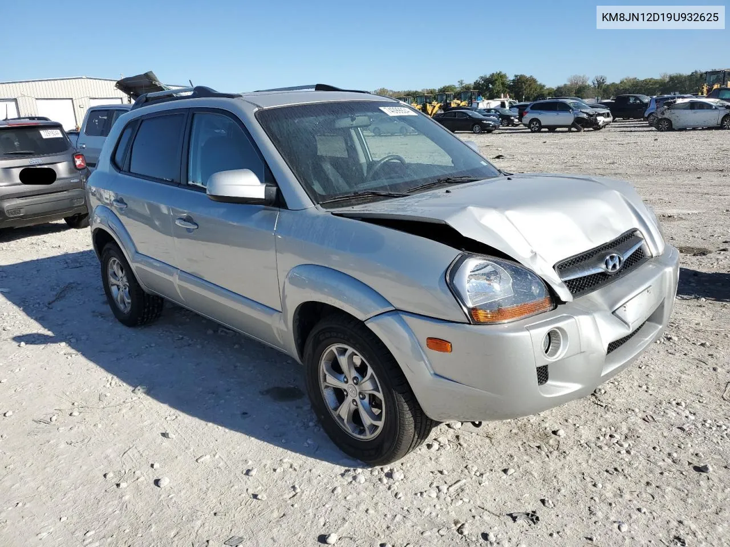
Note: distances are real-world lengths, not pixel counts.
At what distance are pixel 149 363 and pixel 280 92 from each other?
2206mm

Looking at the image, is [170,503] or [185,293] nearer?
[170,503]

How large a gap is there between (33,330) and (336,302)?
12.1 ft

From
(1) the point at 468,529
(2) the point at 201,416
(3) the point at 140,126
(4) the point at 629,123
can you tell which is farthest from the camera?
(4) the point at 629,123

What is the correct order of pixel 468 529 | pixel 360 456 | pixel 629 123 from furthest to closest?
pixel 629 123 > pixel 360 456 > pixel 468 529

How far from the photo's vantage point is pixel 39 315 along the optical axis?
5.56 meters

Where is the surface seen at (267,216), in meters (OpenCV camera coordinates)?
(-0.54, -0.32, 3.28)

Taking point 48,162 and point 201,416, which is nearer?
point 201,416

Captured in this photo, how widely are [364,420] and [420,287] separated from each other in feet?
2.85

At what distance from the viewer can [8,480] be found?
10.1 ft

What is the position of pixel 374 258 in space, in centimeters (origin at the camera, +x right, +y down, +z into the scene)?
(5, -7, 268)

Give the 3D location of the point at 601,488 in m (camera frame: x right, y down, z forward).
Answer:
(1.09, 0.99, 2.72)

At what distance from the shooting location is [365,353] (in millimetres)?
2770

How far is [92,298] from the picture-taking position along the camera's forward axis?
236 inches

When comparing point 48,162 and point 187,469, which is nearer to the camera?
point 187,469

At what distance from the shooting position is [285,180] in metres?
3.22

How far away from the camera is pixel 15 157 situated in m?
8.59

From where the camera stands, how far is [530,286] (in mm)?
2535

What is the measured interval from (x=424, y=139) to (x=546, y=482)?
94.1 inches

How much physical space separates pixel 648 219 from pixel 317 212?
186 cm

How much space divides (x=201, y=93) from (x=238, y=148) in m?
0.92

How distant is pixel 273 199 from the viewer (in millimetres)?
3229

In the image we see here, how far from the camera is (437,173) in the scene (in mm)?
3658
